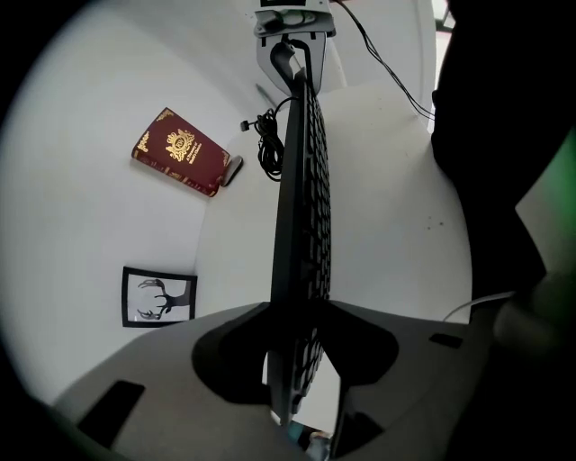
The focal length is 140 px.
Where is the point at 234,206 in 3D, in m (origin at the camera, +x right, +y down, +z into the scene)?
(-0.140, -0.066, 0.329)

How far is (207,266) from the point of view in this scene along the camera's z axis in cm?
33.0

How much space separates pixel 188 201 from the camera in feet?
1.193

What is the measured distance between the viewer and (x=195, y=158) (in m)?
0.332

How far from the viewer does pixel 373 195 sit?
7.05 inches

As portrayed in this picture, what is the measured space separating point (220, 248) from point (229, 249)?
0.042 m

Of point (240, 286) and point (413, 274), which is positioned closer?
point (413, 274)

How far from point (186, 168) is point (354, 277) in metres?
0.473

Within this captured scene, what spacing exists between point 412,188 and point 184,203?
0.538 meters

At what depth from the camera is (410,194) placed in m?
0.152

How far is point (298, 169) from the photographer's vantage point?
0.101 metres

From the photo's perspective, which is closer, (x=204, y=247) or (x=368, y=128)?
(x=368, y=128)

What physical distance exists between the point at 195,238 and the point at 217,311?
0.778 ft

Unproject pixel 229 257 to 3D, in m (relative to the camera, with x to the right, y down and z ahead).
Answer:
(-0.138, 0.056, 0.294)

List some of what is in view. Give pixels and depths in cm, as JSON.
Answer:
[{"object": "keyboard", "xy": [302, 181], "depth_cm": 10.1}]

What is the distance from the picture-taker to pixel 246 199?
0.312m

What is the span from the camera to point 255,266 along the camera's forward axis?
0.250m

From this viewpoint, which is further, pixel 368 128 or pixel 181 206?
pixel 181 206
